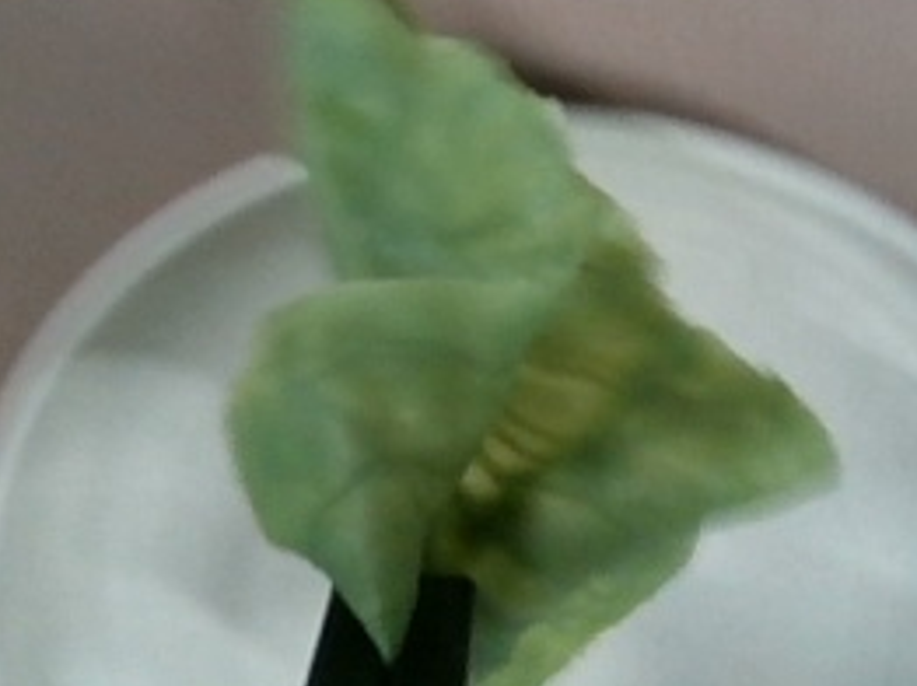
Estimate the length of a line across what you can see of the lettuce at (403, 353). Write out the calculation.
Physical span ≈ 5.4 cm
Endpoints: (245, 491), (597, 185)
Span in the image = √((597 − 245)² + (491 − 185)²) = 466 px
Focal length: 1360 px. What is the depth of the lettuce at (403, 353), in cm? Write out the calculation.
Depth = focal length × physical span ÷ span in the image = 1360 × 5.4 ÷ 466 = 15.8 cm
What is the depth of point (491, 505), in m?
0.15
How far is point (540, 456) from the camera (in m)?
0.16
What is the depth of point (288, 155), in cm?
23.0
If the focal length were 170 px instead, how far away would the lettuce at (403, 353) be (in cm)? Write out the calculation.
Depth = focal length × physical span ÷ span in the image = 170 × 5.4 ÷ 466 = 2.0 cm
